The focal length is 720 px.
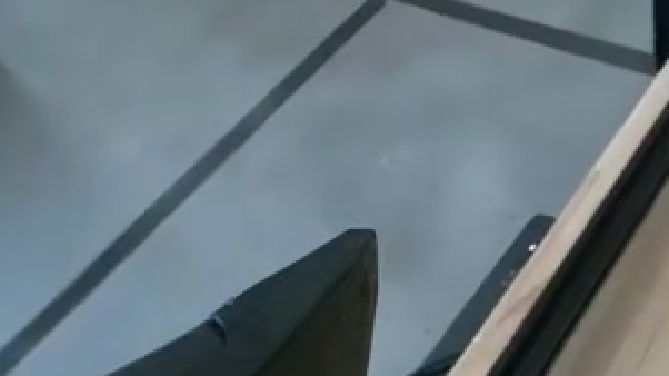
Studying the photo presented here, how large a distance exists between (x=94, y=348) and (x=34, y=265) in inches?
13.87

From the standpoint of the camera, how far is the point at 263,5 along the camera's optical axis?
2325 mm

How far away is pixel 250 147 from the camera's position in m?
1.91

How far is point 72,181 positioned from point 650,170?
1884mm

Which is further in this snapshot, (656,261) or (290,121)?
(290,121)

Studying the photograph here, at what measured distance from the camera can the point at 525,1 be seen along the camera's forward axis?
6.213ft

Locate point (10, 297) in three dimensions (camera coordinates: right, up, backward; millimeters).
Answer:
(-735, -248, -1877)

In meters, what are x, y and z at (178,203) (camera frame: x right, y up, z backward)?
(-0.365, -0.035, -1.872)

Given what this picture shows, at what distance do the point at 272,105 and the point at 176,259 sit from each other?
0.49m

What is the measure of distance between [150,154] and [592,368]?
179.9cm

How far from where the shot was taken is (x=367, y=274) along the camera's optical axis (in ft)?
0.32

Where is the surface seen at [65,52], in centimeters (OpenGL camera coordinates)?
(-85.2, 44.6, -253.6)

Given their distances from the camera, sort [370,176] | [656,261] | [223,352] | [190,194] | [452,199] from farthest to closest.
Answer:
[190,194], [370,176], [452,199], [656,261], [223,352]

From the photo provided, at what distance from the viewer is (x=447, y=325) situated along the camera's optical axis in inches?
54.16

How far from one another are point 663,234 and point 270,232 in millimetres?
1359

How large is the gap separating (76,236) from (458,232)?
97.3cm

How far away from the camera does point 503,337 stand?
1.208 feet

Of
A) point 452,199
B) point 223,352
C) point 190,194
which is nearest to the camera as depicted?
point 223,352

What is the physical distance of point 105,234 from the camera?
1.89 meters

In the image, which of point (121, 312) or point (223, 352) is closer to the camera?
point (223, 352)

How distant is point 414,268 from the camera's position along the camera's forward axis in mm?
1487

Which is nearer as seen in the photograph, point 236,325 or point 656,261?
point 236,325

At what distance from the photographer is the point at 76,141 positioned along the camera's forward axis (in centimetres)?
219.3
